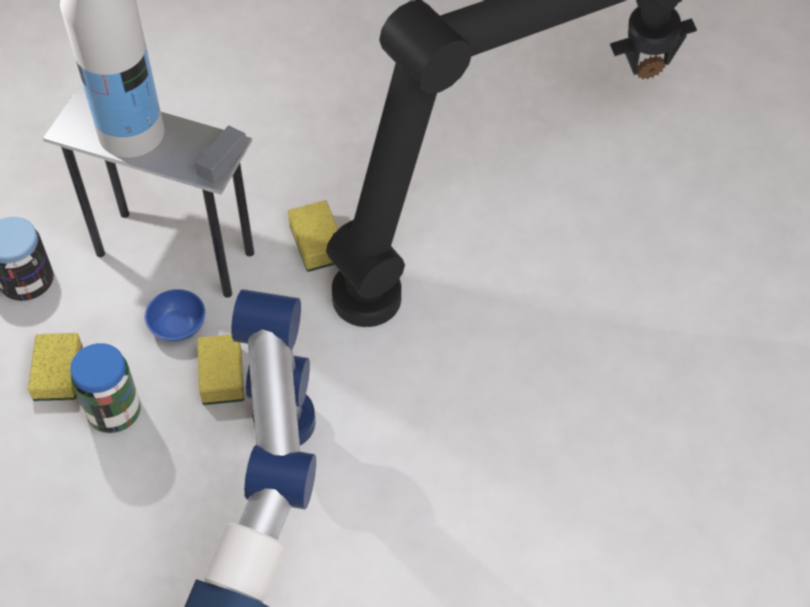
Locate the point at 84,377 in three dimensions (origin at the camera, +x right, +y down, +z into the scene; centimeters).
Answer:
(-41.3, 9.5, 170.6)

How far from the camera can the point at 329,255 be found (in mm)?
1838

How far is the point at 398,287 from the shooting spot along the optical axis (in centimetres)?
189.2

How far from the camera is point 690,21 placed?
1880mm

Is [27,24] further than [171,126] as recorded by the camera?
Yes

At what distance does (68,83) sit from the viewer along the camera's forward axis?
216.0 cm

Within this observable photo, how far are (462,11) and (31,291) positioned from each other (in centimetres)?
76.1

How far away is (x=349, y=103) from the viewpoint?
2.14 m

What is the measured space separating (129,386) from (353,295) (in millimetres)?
340

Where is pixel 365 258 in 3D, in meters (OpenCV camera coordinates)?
(-0.053, -0.061, 1.793)

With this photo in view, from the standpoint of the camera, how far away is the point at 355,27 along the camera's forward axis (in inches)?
87.90

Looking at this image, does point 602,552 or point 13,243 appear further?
point 13,243

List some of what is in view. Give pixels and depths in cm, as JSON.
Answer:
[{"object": "sponge", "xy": [53, 367], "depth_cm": 182.1}]

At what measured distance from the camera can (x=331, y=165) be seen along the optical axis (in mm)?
2063

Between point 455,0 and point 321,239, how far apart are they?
0.58 metres

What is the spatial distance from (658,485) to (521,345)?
27.8 cm

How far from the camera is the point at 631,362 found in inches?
73.38
